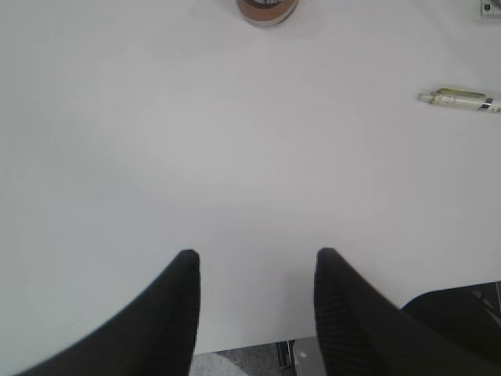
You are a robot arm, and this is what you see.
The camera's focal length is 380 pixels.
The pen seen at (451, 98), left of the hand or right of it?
right
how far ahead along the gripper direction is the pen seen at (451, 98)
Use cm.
~24.5 centimeters
